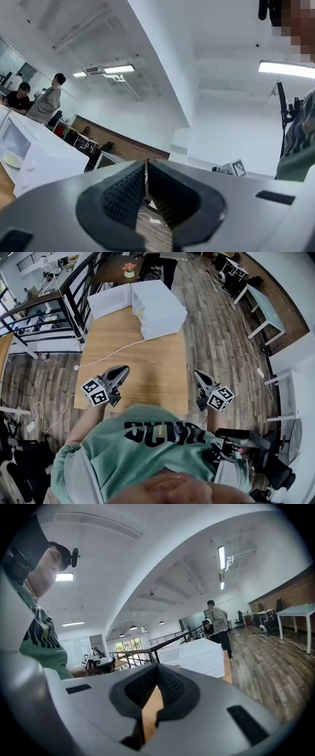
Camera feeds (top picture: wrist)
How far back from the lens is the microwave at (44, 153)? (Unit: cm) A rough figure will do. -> Roughly 32 cm
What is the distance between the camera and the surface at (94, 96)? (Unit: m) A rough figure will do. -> Roughly 5.45 m
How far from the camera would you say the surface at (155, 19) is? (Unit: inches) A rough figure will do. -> Roughly 41 in
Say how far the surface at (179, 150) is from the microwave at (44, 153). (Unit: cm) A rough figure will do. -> Roughly 284 cm
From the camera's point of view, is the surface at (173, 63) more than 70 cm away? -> Yes
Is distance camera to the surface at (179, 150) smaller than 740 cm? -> Yes
